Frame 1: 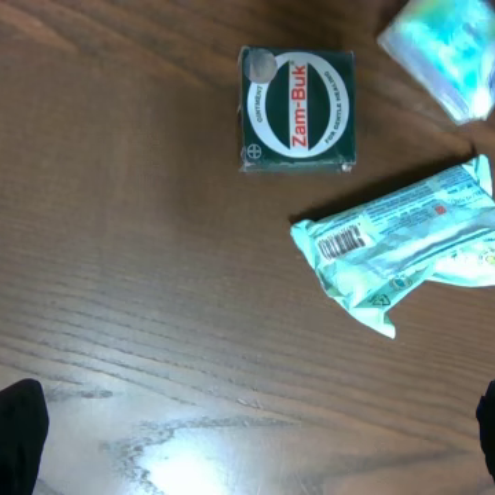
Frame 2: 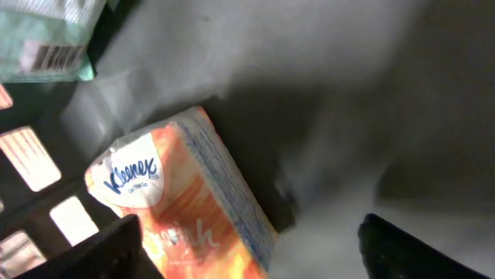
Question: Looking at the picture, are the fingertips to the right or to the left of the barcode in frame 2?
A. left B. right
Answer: B

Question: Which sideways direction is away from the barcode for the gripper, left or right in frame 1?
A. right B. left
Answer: B

